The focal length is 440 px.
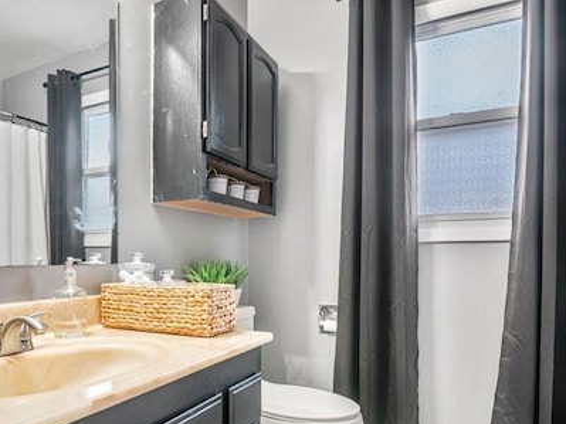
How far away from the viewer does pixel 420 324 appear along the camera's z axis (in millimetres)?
2030

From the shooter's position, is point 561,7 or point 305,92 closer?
point 561,7

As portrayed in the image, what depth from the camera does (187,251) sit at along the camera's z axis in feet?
6.13

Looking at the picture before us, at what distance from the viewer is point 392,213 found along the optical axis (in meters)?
1.99

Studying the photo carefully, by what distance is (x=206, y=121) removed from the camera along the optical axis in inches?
62.0

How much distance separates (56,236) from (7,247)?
163 millimetres

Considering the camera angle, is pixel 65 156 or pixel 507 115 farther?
pixel 507 115

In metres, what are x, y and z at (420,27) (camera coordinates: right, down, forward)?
(0.61, -0.84, 2.18)

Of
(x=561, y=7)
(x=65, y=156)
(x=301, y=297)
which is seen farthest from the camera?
(x=301, y=297)

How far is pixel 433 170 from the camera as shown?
2.13 metres

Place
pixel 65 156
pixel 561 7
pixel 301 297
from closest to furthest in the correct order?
pixel 65 156 → pixel 561 7 → pixel 301 297

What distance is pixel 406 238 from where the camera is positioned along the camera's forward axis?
6.38 ft

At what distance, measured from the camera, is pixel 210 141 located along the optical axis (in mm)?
1579

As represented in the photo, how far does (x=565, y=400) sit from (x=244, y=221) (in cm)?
157

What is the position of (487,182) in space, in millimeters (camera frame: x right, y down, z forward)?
(868, -120, 2039)

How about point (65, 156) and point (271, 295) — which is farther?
point (271, 295)

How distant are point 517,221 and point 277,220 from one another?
3.50 feet

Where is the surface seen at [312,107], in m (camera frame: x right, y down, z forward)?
(0.14, -0.53, 2.32)

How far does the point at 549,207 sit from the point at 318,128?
1051mm

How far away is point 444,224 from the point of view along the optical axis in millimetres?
2042

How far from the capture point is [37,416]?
52 cm

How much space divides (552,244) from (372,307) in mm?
690

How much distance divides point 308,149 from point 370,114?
0.40m
